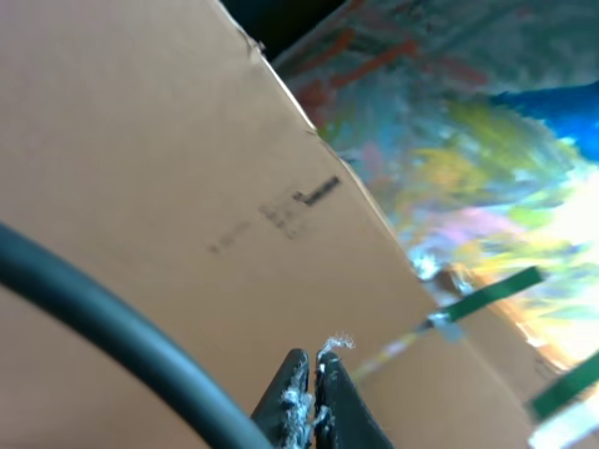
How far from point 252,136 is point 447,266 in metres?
0.792

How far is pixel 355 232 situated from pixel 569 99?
0.910 metres

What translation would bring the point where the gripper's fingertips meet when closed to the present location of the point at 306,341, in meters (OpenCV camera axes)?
(0.013, 0.222, 0.794)

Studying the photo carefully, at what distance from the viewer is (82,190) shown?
478 mm

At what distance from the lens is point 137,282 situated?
23.60 inches

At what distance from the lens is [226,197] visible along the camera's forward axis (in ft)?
1.840

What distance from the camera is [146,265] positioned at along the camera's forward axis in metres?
0.585

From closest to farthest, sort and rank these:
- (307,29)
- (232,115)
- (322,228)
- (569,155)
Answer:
(232,115) < (322,228) < (569,155) < (307,29)

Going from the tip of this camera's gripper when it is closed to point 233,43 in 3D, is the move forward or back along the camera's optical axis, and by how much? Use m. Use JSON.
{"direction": "forward", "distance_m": 0.341}

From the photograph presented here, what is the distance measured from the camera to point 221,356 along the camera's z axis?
31.58 inches

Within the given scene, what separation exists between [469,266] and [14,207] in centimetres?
101.2

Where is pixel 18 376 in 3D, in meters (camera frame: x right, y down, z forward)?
(-0.428, 0.231, 0.630)

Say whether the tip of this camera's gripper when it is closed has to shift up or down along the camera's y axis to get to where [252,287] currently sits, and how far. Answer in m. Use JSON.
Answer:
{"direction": "down", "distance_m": 0.075}

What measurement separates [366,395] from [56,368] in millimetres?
740

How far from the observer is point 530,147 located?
115.2 cm

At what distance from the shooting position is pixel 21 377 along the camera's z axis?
0.634 meters

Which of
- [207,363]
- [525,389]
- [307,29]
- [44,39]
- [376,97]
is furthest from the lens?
[307,29]

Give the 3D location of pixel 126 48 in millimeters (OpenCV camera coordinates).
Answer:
(-171, -175, 406)

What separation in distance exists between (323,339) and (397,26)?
1407 mm

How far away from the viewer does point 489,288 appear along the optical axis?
1.029m

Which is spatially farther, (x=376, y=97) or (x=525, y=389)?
(x=376, y=97)

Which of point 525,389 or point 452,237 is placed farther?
point 452,237

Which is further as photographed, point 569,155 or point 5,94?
point 569,155

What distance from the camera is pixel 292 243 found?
672 millimetres

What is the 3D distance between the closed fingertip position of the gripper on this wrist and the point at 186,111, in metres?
0.423

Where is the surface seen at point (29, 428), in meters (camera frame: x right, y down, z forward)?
(-0.467, 0.354, 0.715)

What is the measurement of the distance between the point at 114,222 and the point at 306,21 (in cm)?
182.1
